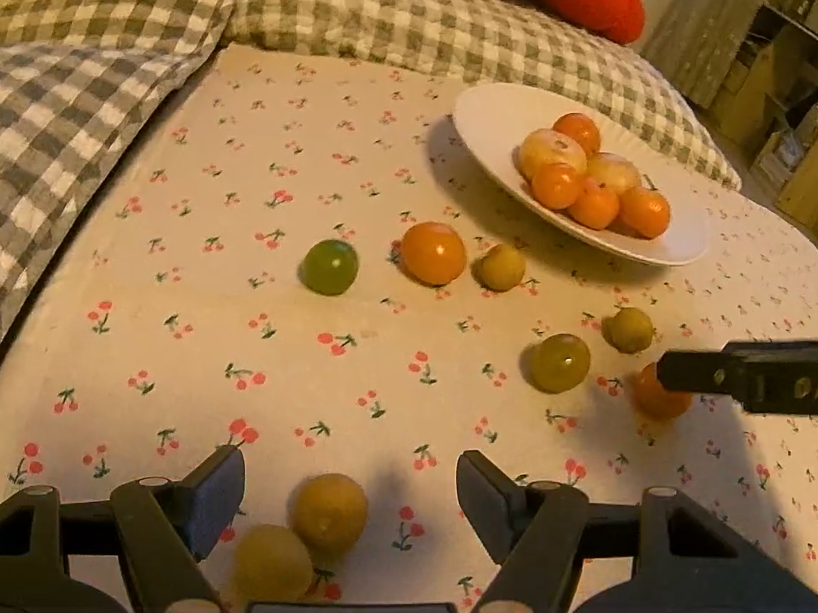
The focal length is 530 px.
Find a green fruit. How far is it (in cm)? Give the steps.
Location: (329, 266)
Edges: (317, 293), (343, 241)
Size in pixels = sqrt((343 - 317)^2 + (293 - 241)^2) = 58 px
Real size: about 2.8 cm
Distance = focal length * real size / size in pixels = 530 * 2.8 / 58 = 25.6 cm
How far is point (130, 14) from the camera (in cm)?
33.6
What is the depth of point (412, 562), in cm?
18.9
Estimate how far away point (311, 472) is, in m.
0.20
